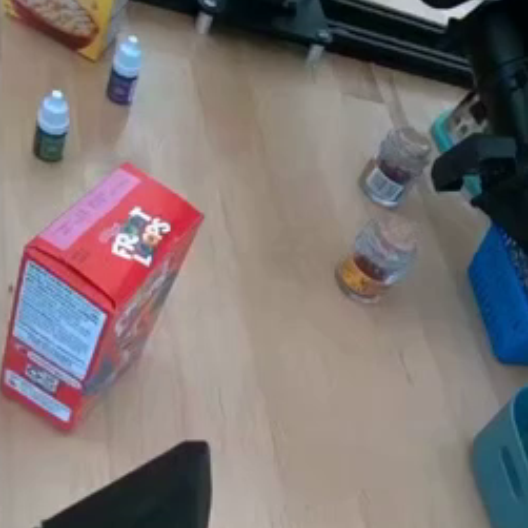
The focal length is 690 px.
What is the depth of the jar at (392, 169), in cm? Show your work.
True span ≈ 6.2 cm
Opposite edges: (373, 199), (417, 132)
Span in the image = √((417 − 373)² + (199 − 132)²) = 80 px
Distance = focal length × true span ÷ span in the image = 690 × 6.2 ÷ 80 = 53.5 cm
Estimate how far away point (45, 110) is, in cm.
41.0
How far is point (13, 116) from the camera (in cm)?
44.2
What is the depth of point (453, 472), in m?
0.454
